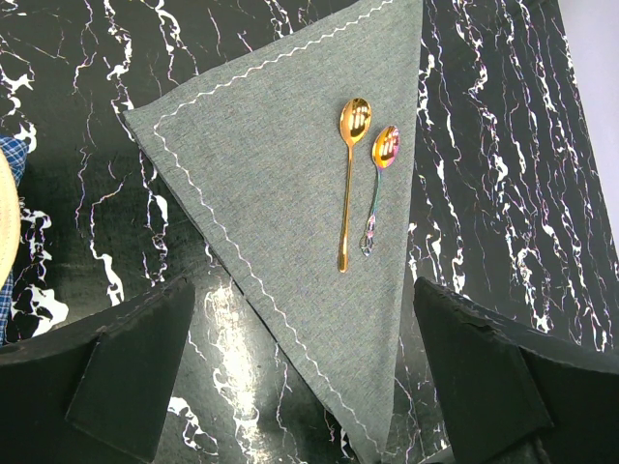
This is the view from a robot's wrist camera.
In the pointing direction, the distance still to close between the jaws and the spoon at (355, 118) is 31 centimeters.
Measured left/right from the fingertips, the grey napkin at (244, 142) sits 7 centimeters left.
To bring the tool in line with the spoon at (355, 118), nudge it right.
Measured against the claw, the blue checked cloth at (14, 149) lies left.
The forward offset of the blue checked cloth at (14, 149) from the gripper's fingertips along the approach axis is 12 centimeters.
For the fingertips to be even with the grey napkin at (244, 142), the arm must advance 26 centimeters.
